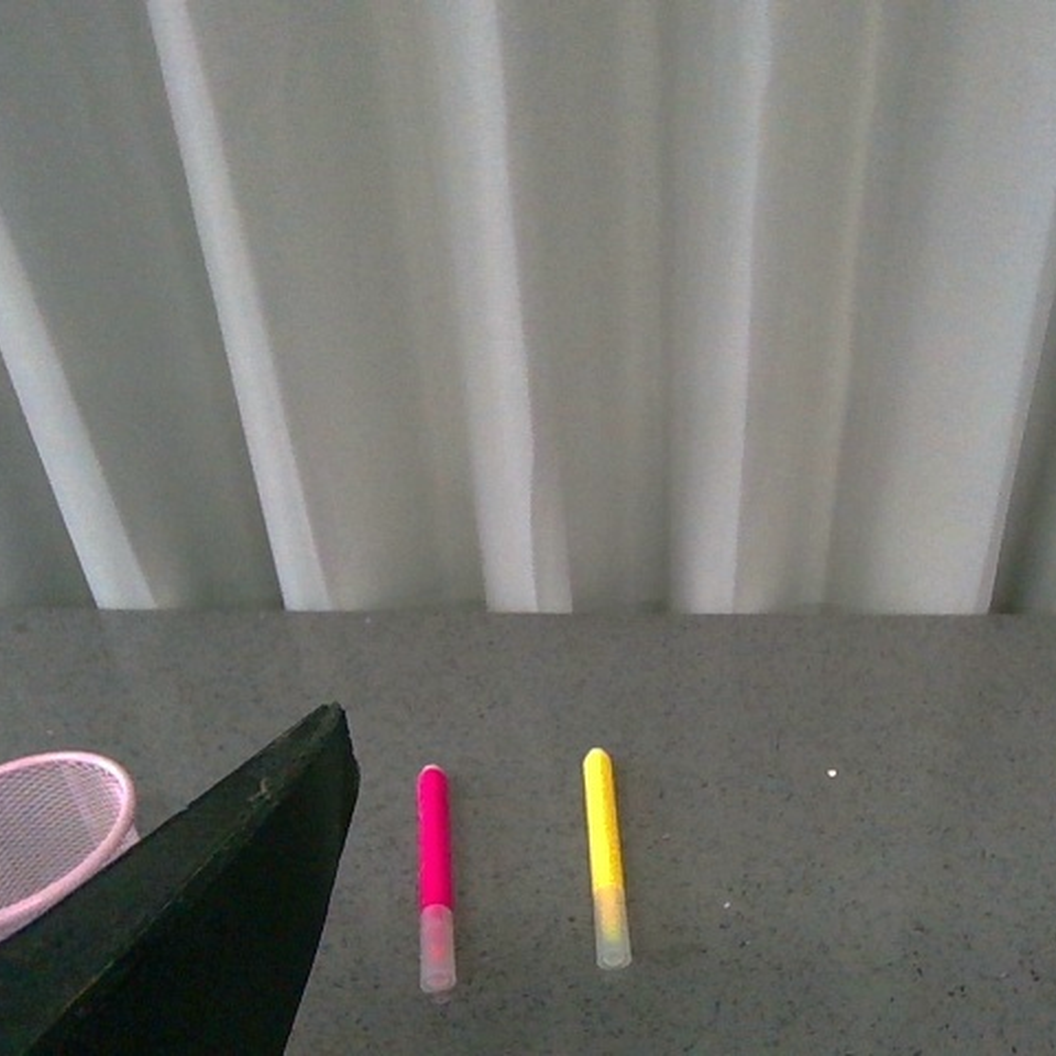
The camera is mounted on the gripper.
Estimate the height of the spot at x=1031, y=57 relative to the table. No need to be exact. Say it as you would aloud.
Three hundred sixty-seven millimetres

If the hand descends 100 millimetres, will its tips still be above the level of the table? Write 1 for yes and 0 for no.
1

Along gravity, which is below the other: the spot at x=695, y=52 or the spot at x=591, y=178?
The spot at x=591, y=178

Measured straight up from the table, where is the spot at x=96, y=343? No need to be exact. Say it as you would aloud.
Two hundred nine millimetres

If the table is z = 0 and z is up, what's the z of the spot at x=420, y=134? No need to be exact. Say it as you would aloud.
Three hundred thirty millimetres

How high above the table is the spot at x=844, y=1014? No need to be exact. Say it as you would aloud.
Zero millimetres

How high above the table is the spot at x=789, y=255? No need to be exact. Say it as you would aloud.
Two hundred fifty-nine millimetres

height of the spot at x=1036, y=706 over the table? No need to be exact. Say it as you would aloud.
Zero millimetres

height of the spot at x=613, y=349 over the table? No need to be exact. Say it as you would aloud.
One hundred ninety-three millimetres

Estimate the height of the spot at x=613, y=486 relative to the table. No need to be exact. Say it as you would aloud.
Eighty-seven millimetres

